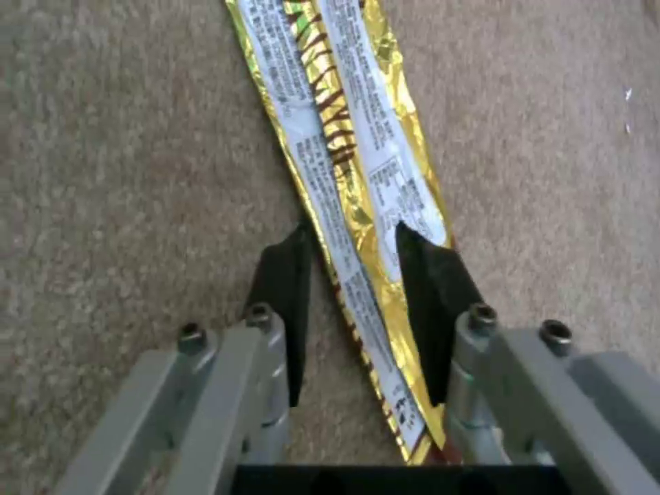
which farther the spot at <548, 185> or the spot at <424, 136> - The spot at <548, 185>.
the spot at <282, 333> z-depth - 3 inches.
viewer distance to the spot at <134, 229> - 4 inches.
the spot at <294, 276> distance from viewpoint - 4 inches.
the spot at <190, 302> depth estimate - 4 inches.
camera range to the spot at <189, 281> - 4 inches.
